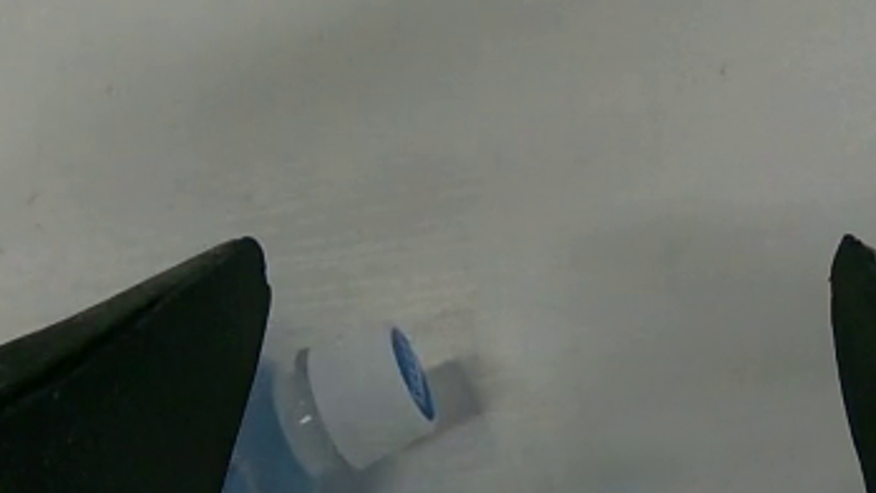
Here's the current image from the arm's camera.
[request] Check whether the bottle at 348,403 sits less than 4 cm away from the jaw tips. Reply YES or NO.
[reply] NO
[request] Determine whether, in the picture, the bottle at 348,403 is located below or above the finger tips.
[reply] below
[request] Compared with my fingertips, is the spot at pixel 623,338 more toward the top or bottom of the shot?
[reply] bottom
